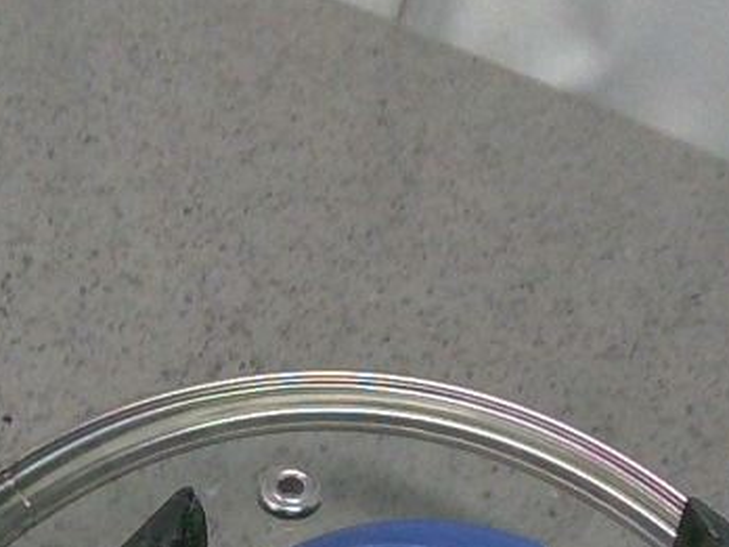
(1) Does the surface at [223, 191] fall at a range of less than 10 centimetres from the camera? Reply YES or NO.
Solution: NO
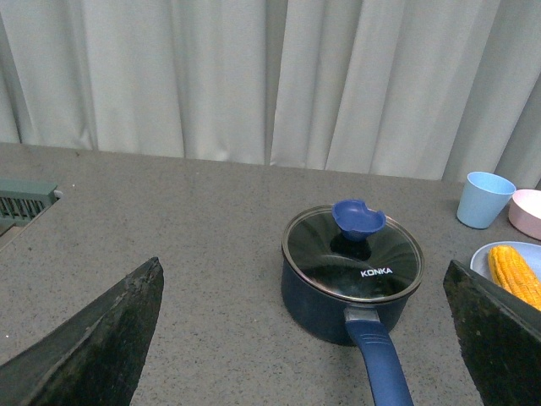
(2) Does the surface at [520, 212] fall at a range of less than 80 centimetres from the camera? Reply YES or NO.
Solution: YES
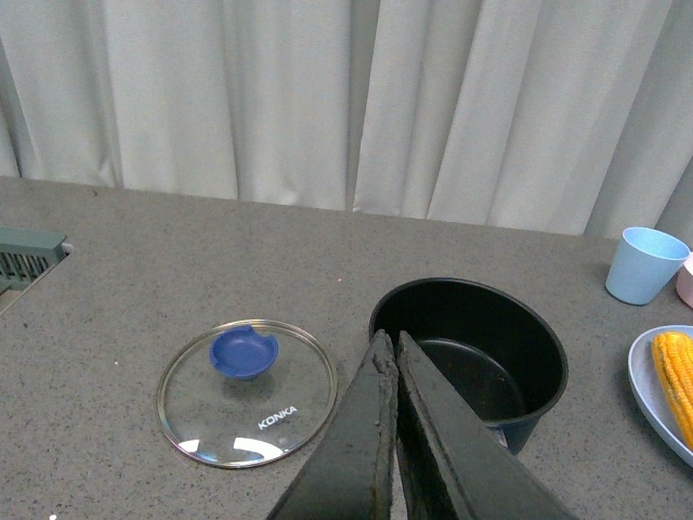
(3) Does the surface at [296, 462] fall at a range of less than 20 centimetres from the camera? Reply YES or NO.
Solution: NO
